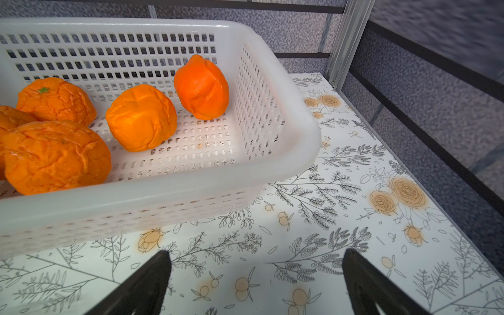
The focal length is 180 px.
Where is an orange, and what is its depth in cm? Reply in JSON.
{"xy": [202, 88], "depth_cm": 22.4}
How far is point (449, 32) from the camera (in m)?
0.23
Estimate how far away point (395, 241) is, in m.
0.17
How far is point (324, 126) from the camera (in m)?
0.28
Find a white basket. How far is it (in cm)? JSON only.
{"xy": [260, 143], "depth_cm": 17.4}
